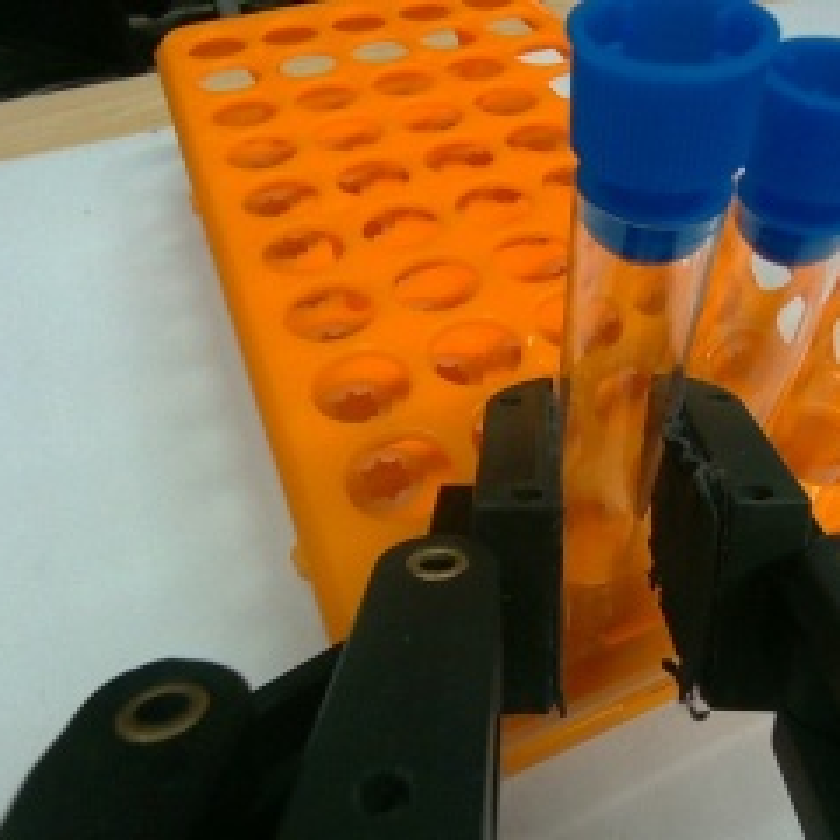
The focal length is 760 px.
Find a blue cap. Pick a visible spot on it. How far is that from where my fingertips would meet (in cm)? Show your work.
Where the fingertips would meet: pixel (600, 471), depth ~ 11.4 cm
Blue cap: pixel (645, 176), depth ~ 5.3 cm
Forward = object depth - fingertip depth = 5.3 - 11.4 = -6.1 cm
Right of the fingertips ~ -0.2 cm
Down from the fingertips ~ -2.5 cm
Total distance = sqrt(forward**2 + right**2 + down**2) = sqrt((-6.1)**2 + (-0.2)**2 + (-2.5)**2) = 6.6 cm
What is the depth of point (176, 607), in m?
0.16
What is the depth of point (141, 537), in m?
0.17
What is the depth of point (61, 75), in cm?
154.6
